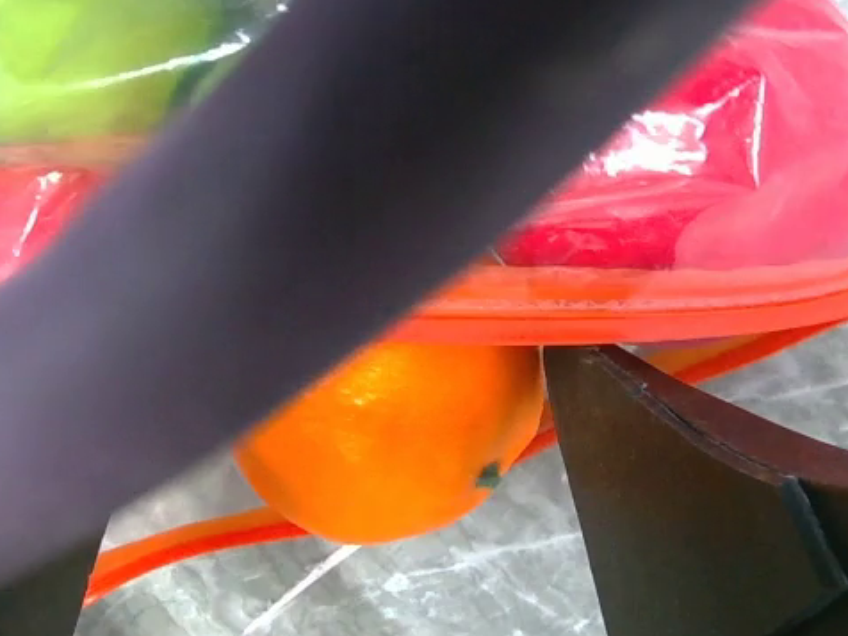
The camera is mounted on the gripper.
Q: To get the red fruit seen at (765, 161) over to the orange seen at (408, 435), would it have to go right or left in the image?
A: left
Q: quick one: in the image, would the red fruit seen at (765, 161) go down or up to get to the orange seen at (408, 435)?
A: down
